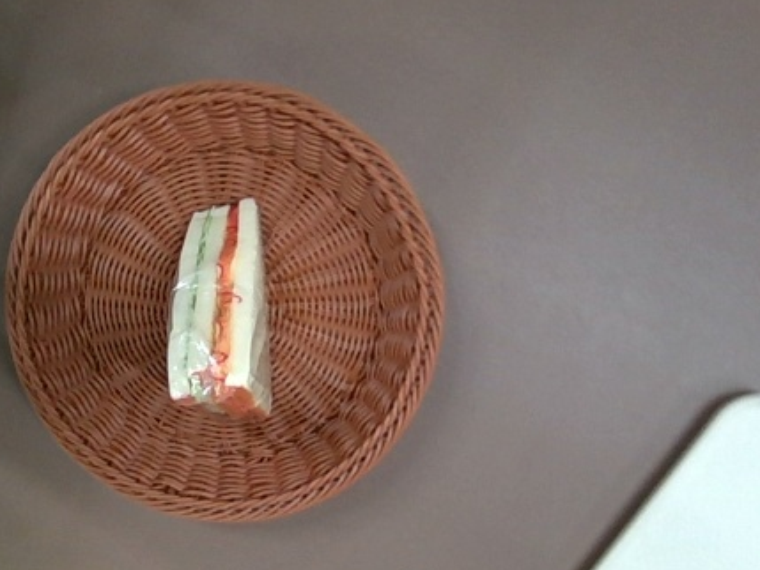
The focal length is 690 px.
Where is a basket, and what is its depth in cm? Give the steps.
Location: (356, 291)
Edges: (224, 82), (224, 521)
Span in the image = 521 − 82 = 439 px
Real span ≈ 29.0 cm
Depth = focal length × real span ÷ span in the image = 690 × 29.0 ÷ 439 = 45.6 cm
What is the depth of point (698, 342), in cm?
48.4
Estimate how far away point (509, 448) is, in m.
0.508
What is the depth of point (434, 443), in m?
0.513
